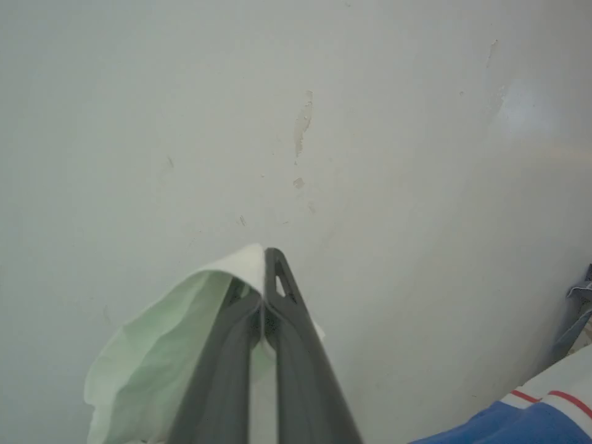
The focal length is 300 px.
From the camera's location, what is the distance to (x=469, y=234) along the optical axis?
2.078ft

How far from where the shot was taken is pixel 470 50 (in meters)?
0.54

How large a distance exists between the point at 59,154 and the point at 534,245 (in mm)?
941

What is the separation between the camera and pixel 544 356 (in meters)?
0.90

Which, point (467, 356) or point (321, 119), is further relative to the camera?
point (467, 356)

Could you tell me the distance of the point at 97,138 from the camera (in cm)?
33.5

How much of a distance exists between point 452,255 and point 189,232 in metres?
0.51

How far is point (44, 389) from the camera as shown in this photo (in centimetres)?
37.7

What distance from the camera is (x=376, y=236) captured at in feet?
1.75

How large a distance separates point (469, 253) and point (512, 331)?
313 millimetres

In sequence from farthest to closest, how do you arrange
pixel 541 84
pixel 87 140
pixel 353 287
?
pixel 541 84 > pixel 353 287 > pixel 87 140

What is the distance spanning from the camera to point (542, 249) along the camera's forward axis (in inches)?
30.14

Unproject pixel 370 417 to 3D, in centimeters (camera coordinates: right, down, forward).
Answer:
(15.0, 39.6, 63.1)

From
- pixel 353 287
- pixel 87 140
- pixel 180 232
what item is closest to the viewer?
pixel 87 140

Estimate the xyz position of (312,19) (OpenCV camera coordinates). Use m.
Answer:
(0.023, -0.277, 0.410)

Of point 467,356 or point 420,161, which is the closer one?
point 420,161

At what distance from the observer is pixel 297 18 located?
0.40 meters

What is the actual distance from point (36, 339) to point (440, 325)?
701mm

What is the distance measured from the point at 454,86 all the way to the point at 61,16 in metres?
0.58

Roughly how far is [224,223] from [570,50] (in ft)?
2.69

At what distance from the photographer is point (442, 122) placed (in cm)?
54.5

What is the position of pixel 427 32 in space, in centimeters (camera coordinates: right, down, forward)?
(21.4, -30.7, 49.7)
